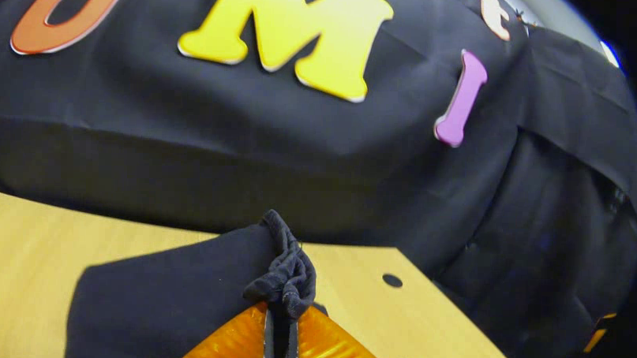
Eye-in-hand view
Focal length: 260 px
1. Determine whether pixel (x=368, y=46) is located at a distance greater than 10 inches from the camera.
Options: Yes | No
Yes
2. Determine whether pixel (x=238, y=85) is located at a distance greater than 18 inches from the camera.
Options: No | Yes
No
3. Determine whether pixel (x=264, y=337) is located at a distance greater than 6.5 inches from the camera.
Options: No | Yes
No
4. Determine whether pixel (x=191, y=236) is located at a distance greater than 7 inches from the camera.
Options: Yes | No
Yes
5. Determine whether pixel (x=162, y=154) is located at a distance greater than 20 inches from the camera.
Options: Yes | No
No
